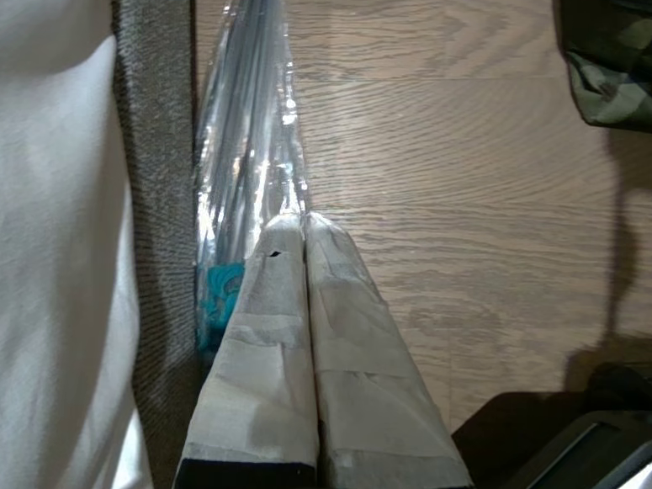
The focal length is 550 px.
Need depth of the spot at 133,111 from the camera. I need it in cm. 27.8 cm.
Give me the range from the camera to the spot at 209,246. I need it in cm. 51.2 cm.
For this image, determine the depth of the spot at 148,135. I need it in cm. 30.1 cm.
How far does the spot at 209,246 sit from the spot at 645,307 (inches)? 18.1 in.
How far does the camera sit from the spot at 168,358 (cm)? 33.7 cm.
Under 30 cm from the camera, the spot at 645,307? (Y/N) N.
